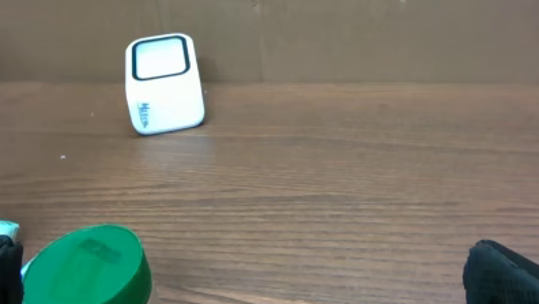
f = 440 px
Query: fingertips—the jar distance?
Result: 16.3 cm
